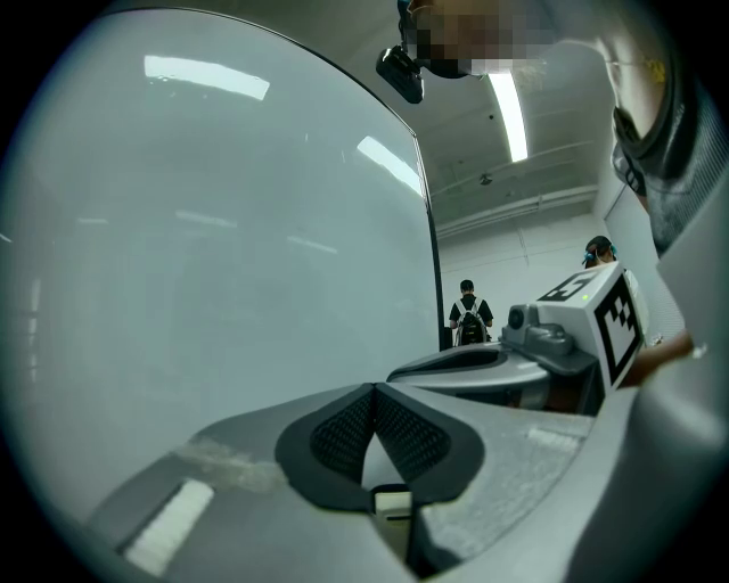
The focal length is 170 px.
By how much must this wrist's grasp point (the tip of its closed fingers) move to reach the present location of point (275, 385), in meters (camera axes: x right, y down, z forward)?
(-0.077, 0.018, 0.002)

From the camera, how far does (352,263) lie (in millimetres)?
171

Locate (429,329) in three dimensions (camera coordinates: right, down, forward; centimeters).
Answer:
(9.9, 5.9, 25.3)

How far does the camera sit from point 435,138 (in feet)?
5.85

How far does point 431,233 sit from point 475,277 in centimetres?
267.7

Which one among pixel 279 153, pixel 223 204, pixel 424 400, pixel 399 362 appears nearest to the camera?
pixel 424 400

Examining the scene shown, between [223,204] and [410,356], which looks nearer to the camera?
[223,204]

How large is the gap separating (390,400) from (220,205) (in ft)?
0.55

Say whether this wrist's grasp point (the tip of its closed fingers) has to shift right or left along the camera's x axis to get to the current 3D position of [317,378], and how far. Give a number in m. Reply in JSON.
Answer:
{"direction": "left", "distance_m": 0.050}

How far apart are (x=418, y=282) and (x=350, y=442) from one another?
21.3 cm

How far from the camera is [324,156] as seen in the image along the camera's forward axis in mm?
156

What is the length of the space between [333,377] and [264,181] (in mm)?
181

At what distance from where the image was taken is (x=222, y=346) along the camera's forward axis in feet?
0.30

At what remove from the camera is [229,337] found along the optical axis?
9.6cm

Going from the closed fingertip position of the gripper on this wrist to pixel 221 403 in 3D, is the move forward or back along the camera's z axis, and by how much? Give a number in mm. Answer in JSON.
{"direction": "back", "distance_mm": 26}

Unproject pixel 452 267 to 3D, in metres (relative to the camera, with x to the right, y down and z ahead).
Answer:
(1.459, -0.418, 2.700)

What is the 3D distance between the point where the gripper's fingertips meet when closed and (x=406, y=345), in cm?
11.5

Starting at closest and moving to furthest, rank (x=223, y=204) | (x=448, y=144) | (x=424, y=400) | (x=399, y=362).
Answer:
(x=424, y=400) < (x=223, y=204) < (x=399, y=362) < (x=448, y=144)

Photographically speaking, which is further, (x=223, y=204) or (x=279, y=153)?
(x=279, y=153)

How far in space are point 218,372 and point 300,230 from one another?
0.408ft

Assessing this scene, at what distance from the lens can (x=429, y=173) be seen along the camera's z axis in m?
2.25

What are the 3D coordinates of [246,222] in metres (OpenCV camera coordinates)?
(-0.088, -0.051, 0.107)

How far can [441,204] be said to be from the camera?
2551 mm

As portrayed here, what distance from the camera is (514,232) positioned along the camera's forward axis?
2.14 m

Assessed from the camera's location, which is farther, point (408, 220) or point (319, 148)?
point (408, 220)

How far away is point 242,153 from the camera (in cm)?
10.1

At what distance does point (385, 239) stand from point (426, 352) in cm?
17.4
